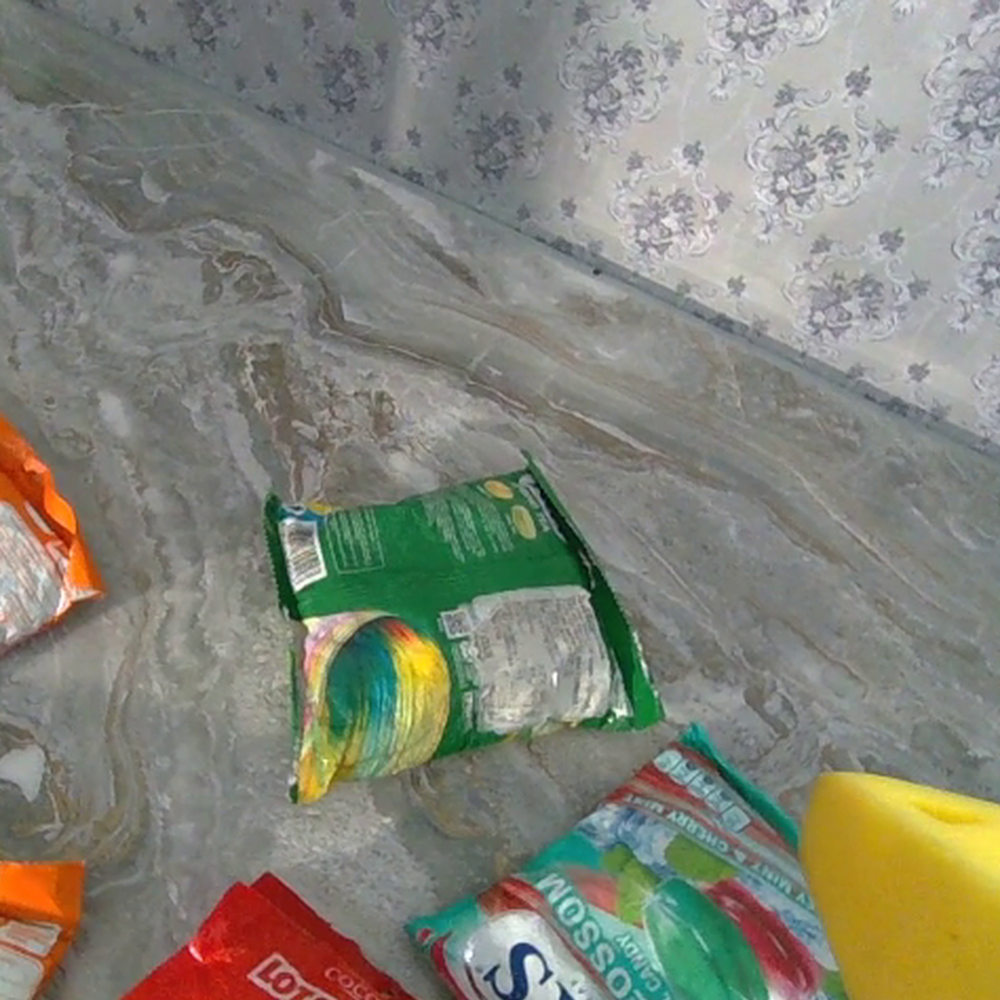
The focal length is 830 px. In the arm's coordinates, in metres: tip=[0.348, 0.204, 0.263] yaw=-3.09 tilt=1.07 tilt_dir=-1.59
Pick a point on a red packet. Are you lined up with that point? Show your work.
Red packet: at (264, 954)
Spot straight below the gripper: (328, 994)
Error right in the image ≈ -0.020 m
Error up in the image ≈ 0.011 m
Image right, in the arm's axes = (cos(yaw), sin(yaw)) = (cos(-3.09), sin(-3.09)) = (-0.999, -0.052)
Image up, in the arm's axes = (-sin(yaw), cos(yaw)) = (0.052, -0.999)
Move = error right * image right + error up * image up = -0.020 * (-0.999, -0.052) + 0.011 * (0.052, -0.999) = (0.021, -0.010) m
Goal = tip + move = (0.348, 0.204) + (0.021, -0.010) = (0.369, 0.194) m
Length of the move = sqrt(0.021^2 + (-0.010)^2) = 0.023 m
Lined up (within 0.02 m)? 0.023 >= 0.02, so no
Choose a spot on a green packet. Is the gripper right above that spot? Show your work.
Green packet: at (460, 612)
Spot straight below the gripper: (328, 994)
Error right in the image ≈ 0.049 m
Error up in the image ≈ 0.132 m
Image right, in the arm's axes = (cos(yaw), sin(yaw)) = (cos(-3.09), sin(-3.09)) = (-0.999, -0.052)
Image up, in the arm's axes = (-sin(yaw), cos(yaw)) = (0.052, -0.999)
Move = error right * image right + error up * image up = 0.049 * (-0.999, -0.052) + 0.132 * (0.052, -0.999) = (-0.042, -0.134) m
Goal = tip + move = (0.348, 0.204) + (-0.042, -0.134) = (0.306, 0.070) m
Length of the move = sqrt((-0.042)^2 + (-0.134)^2) = 0.140 m
Lined up (within 0.02 m)? 0.140 >= 0.02, so no
